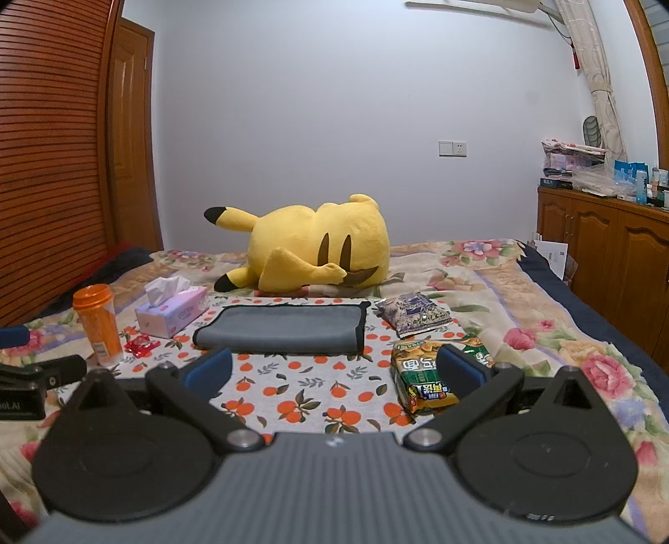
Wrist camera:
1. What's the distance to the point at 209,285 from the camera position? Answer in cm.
89.8cm.
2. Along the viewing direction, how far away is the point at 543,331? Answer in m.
0.524m.
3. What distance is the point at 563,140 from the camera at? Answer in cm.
146.6cm.
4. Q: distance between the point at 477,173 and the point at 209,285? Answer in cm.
157.4cm.
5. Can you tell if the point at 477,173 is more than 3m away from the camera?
No.
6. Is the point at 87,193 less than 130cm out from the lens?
Yes.
